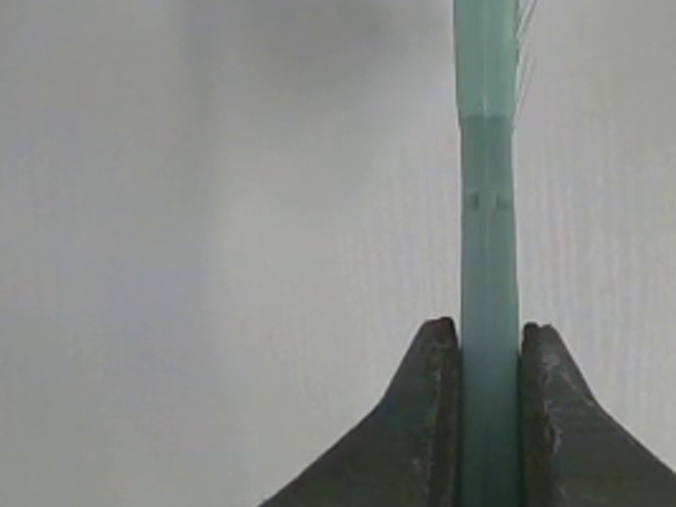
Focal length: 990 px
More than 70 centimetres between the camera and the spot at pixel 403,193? No
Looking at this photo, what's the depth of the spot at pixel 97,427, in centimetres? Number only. 34.0
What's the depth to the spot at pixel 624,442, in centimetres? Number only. 10.3
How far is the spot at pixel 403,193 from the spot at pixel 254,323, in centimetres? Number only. 6.4
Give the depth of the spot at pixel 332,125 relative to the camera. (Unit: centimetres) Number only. 32.5
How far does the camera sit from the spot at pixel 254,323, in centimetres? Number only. 33.2
